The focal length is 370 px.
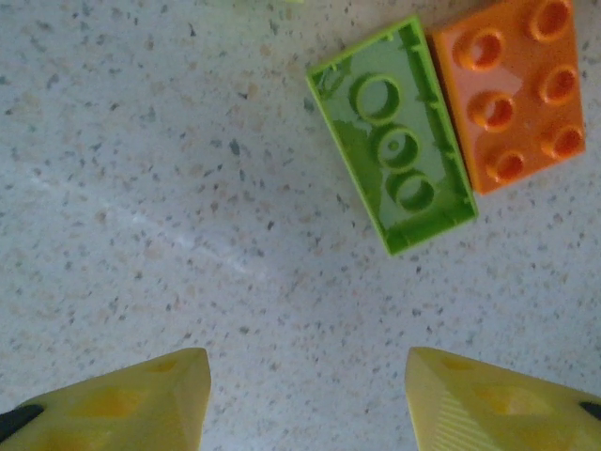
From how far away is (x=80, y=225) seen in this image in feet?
0.408

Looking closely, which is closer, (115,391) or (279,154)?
(115,391)

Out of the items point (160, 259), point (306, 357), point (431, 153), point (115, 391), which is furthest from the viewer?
point (306, 357)

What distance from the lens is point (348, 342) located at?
0.156 meters

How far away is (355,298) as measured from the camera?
0.478 ft

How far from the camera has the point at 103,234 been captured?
126 mm

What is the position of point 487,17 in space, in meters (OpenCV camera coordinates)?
(0.045, -0.051, 0.088)

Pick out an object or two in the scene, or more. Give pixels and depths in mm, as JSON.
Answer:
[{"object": "upturned lime green brick", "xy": [394, 136], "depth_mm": 107}, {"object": "orange brick", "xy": [512, 89], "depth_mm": 95}]

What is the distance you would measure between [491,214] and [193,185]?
0.106m

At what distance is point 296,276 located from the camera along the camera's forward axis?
0.457ft

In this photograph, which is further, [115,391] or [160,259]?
[160,259]

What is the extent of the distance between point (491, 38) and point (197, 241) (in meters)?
0.106

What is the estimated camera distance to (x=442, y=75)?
97mm

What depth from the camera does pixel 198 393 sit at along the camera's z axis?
85 millimetres

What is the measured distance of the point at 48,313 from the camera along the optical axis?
13.9cm

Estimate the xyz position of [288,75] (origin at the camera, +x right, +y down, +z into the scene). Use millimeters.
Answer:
(-4, -45, 108)

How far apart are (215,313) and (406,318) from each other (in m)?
0.078
